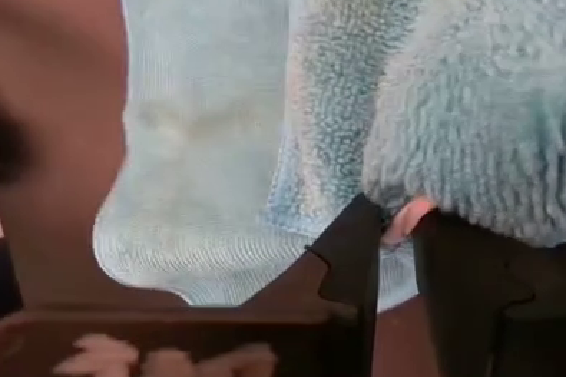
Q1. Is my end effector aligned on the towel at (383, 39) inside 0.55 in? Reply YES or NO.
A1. NO.

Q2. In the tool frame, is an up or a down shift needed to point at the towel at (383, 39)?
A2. Up.

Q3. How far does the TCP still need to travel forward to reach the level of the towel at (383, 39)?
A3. 2.6 cm forward.

